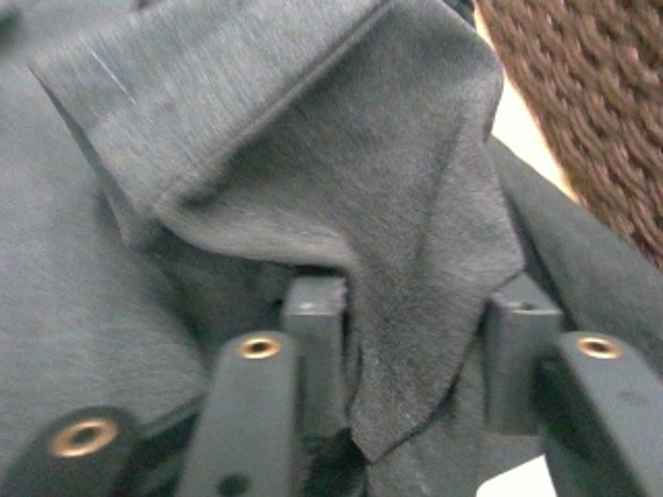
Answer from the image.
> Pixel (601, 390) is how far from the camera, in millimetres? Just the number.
61
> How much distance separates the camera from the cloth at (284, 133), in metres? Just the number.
0.098
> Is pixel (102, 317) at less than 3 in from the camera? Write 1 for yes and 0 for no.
0
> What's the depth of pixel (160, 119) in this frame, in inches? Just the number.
4.0
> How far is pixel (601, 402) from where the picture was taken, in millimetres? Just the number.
59
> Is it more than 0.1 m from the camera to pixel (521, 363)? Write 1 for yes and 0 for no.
0
